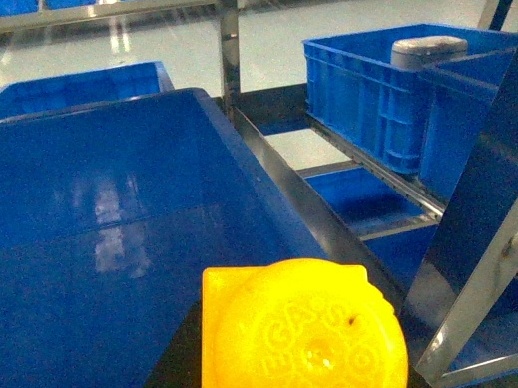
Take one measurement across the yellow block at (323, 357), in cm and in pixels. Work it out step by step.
Actual span ≈ 3.5 cm
Edge pixels: (202, 357), (407, 357)
Span in the image = 407 - 202 = 205 px
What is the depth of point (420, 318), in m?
0.30
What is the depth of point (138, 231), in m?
0.55
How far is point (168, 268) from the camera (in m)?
0.49
